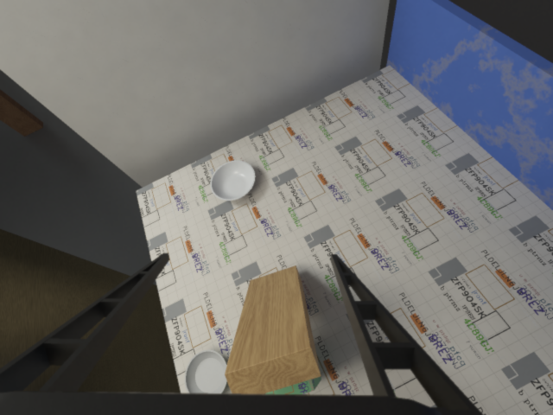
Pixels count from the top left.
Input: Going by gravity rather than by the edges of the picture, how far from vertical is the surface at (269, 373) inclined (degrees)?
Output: 55
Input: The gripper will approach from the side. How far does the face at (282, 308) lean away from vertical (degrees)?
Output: 35
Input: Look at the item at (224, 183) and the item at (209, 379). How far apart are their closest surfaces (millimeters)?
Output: 289
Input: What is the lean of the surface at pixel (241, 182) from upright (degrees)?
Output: 90
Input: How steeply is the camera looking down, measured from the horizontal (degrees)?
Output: 61
